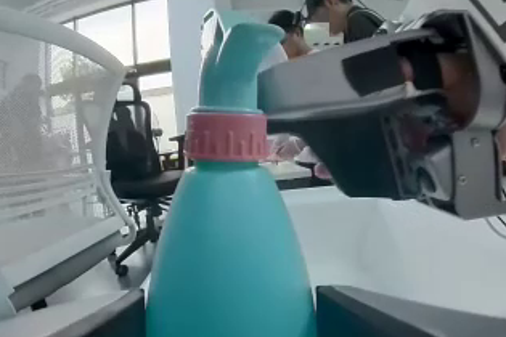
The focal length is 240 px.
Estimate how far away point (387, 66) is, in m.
0.090
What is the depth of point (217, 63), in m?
0.095
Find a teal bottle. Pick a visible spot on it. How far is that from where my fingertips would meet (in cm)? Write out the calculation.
Where the fingertips would meet: at (243, 286), depth ~ 11.0 cm
Teal bottle: at (232, 320), depth ~ 8.1 cm
Ahead = object depth - fingertip depth = 8.1 - 11.0 = -2.9 cm
Right of the fingertips ~ -0.6 cm
Down from the fingertips ~ 0.0 cm
Total distance = sqrt(ahead**2 + right**2 + down**2) = sqrt((-2.9)**2 + (-0.6)**2 + 0.0**2) = 3.0 cm
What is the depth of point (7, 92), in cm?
33.2
